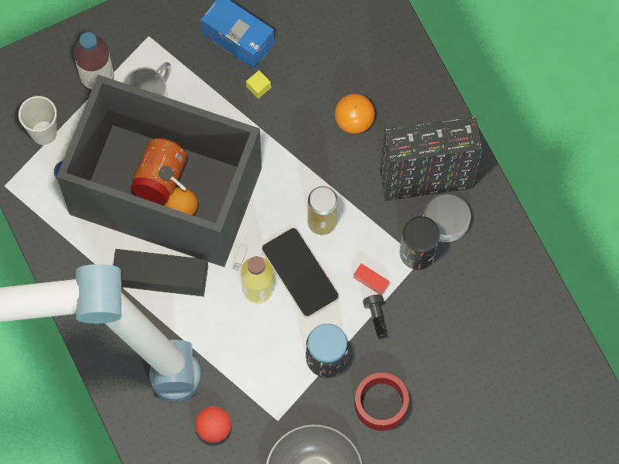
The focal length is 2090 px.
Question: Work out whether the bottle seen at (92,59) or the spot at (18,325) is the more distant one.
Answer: The spot at (18,325).

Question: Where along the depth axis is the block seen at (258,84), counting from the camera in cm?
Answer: Roughly 384 centimeters.

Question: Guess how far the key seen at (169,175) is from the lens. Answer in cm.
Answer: Roughly 370 centimeters.

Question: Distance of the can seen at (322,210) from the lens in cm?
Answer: Roughly 367 centimeters.

